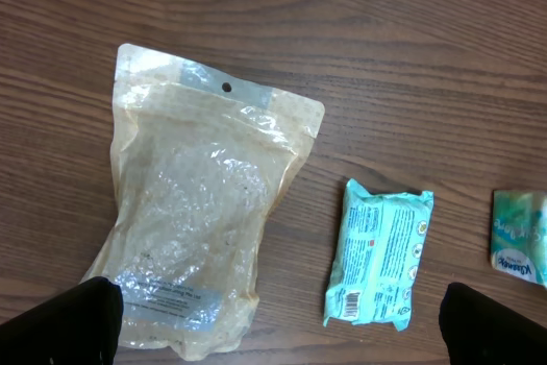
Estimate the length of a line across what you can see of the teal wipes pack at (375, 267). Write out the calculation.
Real span ≈ 11.5 cm
Edge pixels: (366, 322), (389, 194)
Span in the image = √((389 − 366)² + (322 − 194)²) = 130 px
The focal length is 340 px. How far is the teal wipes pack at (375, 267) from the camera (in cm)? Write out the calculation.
Depth = focal length × real span / span in the image = 340 × 11.5 / 130 = 30.1 cm
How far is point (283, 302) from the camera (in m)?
0.299
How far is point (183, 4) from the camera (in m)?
0.269
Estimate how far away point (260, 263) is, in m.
0.294
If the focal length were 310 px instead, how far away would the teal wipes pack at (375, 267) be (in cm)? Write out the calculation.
Depth = focal length × real span / span in the image = 310 × 11.5 / 130 = 27.4 cm
